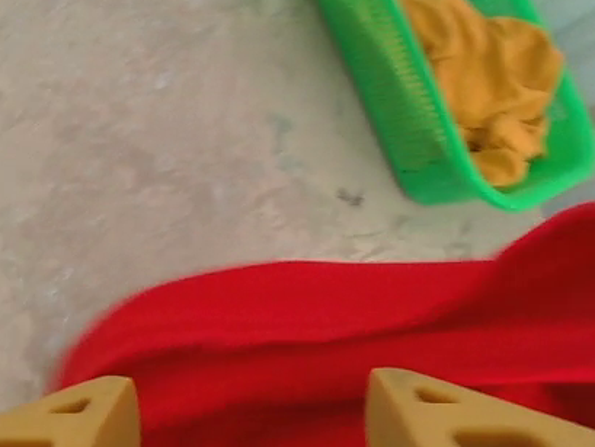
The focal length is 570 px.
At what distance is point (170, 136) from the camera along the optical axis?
0.418 meters

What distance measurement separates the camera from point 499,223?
65.8 centimetres

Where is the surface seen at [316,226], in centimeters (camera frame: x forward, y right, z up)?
(48.3, 1.5, -0.2)

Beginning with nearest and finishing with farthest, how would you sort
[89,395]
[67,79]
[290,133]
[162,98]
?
[89,395] < [67,79] < [162,98] < [290,133]

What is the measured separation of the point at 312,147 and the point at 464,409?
0.439m

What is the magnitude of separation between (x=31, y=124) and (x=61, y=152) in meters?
0.026

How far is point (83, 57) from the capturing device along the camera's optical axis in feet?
1.282

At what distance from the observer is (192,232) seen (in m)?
0.406

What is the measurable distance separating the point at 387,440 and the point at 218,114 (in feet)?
1.289

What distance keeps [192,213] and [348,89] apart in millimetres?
236

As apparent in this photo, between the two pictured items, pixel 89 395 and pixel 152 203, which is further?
pixel 152 203

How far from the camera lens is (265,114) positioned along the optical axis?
0.486m

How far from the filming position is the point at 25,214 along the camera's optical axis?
0.334m

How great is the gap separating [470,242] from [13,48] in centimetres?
46.9

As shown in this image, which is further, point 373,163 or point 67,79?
point 373,163

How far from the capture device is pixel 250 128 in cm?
47.0

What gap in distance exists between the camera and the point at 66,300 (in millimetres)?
335

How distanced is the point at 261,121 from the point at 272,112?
0.70 inches

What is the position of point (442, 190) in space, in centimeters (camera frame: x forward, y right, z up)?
(52.8, 13.1, 3.1)

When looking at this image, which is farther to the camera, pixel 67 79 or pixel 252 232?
pixel 252 232

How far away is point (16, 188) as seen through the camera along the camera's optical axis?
1.099 feet

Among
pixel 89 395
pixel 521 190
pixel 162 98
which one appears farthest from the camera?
pixel 521 190

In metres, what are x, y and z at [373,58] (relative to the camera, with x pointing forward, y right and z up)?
(0.530, 0.070, 0.154)
